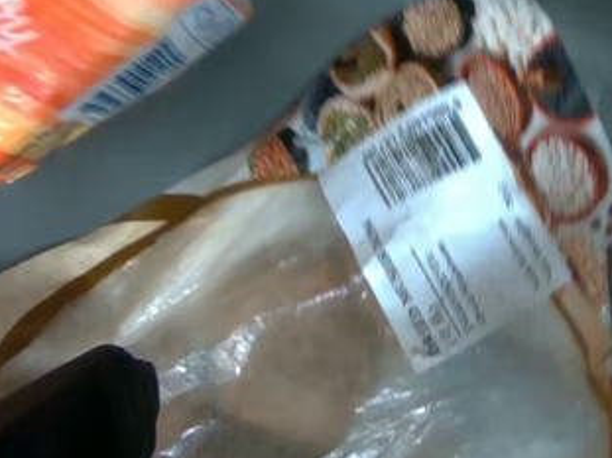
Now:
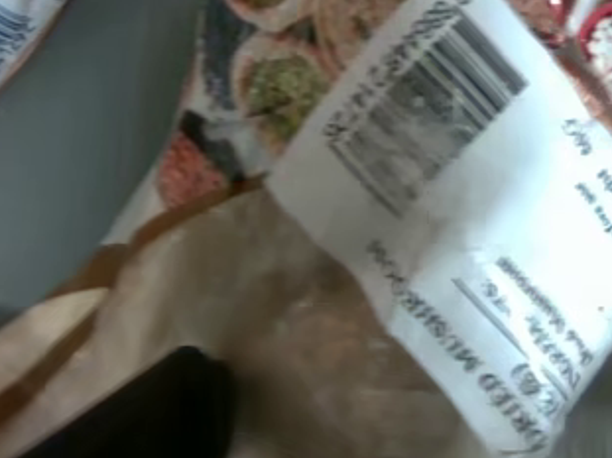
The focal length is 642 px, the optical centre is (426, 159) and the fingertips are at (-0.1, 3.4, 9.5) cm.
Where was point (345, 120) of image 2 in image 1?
[376, 150]
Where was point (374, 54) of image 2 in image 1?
[403, 120]
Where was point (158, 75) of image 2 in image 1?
[255, 107]
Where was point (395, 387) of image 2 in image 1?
[355, 305]
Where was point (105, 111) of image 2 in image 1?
[214, 123]
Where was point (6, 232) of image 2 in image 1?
[126, 189]
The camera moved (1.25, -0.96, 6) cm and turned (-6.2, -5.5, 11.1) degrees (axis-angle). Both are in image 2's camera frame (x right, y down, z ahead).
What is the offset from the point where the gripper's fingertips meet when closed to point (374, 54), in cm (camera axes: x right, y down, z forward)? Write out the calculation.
In image 1: (403, 120)
Lens distortion: small
Without the rotation = (403, 120) rotated by (6.2, 5.5, -11.1) degrees = (450, 49)
Shift in x = 450 − 374 = 76 px
Pixels from centre = 450 − 426 = 24 px
Depth = (focal length × move right − pixels from centre × move ahead) / shift = (642 × 1.25 − 24 × 6) / 76 = (802.5 − 144) / 76 = 658.5 / 76 = 8.7 cm
Right of the camera = (x − centre x) × depth / focal length = (374 − 426) × 8.7 / 642 = -0.7 cm
Down from the camera = (y − centre y) × depth / focal length = (54 − 159) × 8.7 / 642 = -1.4 cm
From the fingertips = (right, down, depth) − fingertips = (-0.7, -1.4, 8.7) − (-0.1, 3.4, 9.5) = (-0.6, -4.8, -0.8) cm
Between the fingers? no
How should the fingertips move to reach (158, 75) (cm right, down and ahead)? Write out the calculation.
In image 1: (255, 107)
Lens distortion: small
Without the rotation = (255, 107) rotated by (6.2, 5.5, -11.1) degrees = (304, 66)
Shift in x = 304 − 158 = 146 px
Pixels from centre = 304 − 426 = -122 px
Depth = (focal length × move right − pixels from centre × move ahead) / shift = (642 × 1.25 − (-122) × 6) / 146 = (802.5 − (-732)) / 146 = 1534.5 / 146 = 10.5 cm
Right of the camera = (x − centre x) × depth / focal length = (158 − 426) × 10.5 / 642 = -4.4 cm
Down from the camera = (y − centre y) × depth / focal length = (75 − 159) × 10.5 / 642 = -1.4 cm
From the fingertips = (right, down, depth) − fingertips = (-4.4, -1.4, 10.5) − (-0.1, 3.4, 9.5) = (-4.3, -4.8, 1.0) cm
Between the fingers? no
